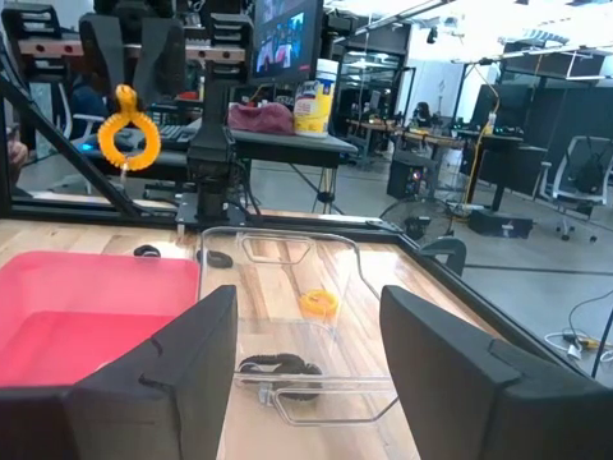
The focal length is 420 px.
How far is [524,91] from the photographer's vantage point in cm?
442.3

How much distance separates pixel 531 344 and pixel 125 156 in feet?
1.59

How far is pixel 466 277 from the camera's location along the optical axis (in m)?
3.11

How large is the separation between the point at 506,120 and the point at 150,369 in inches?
198.10

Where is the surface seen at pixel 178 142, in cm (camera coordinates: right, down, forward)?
(-35.9, -24.4, 112.6)

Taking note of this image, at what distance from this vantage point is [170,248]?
649 mm

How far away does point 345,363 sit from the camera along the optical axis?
0.43 meters

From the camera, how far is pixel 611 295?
315.6 centimetres

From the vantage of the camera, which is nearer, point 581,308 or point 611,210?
point 581,308

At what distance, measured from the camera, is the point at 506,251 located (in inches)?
151.39

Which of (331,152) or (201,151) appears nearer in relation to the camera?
(201,151)

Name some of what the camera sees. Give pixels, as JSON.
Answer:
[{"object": "orange keychain", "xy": [129, 136]}]

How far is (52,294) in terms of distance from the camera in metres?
0.42

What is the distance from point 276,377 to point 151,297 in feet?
0.56

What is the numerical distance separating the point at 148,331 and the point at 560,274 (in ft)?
12.29

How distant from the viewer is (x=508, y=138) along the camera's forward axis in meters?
4.02

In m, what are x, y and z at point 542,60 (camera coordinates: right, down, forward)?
(2.668, -1.927, 4.900)

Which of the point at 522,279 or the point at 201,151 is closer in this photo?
the point at 201,151
